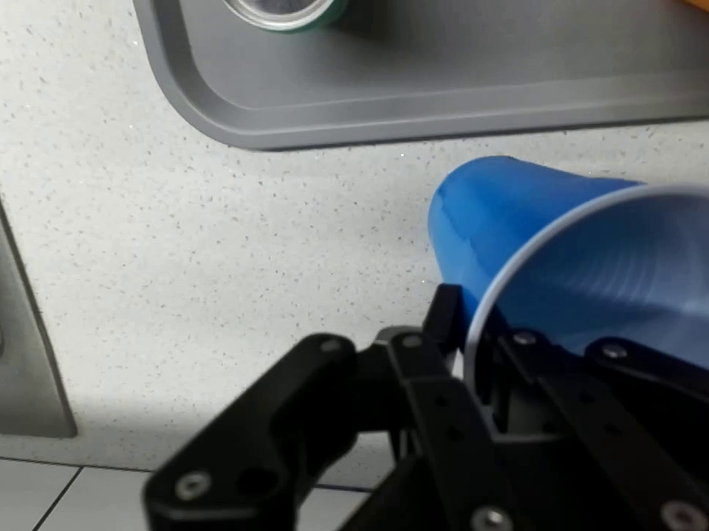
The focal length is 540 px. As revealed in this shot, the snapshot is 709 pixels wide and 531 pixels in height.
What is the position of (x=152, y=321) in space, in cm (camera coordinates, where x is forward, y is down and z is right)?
(41.6, 4.3, -15.5)

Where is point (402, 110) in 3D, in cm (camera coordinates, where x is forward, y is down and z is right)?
(30.6, -8.8, 2.7)

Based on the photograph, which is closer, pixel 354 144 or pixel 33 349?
pixel 354 144

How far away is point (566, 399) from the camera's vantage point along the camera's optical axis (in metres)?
0.097

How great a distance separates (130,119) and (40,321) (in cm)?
19.8

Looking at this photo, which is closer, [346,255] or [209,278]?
[346,255]

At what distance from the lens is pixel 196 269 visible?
15.26 inches

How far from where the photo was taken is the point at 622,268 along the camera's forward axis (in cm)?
19.4

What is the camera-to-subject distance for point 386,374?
123 millimetres

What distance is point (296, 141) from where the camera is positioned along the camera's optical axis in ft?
1.039

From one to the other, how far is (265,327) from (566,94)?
25.4cm

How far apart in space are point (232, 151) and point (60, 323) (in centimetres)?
21.4

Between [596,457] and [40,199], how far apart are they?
0.400m

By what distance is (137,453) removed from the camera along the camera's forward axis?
48.7 centimetres

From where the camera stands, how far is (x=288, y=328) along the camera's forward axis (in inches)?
15.77

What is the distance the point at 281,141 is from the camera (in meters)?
0.318

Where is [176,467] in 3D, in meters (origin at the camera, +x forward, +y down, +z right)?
(0.087, 0.033, -0.029)

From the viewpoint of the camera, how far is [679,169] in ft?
1.014

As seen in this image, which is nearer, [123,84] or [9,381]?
[123,84]

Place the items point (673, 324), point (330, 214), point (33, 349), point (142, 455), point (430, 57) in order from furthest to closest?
1. point (142, 455)
2. point (33, 349)
3. point (330, 214)
4. point (430, 57)
5. point (673, 324)

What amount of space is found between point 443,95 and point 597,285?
0.502 feet

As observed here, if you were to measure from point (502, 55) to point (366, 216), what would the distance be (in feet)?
0.408

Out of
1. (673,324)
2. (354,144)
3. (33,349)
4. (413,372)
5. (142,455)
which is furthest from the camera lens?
(142,455)
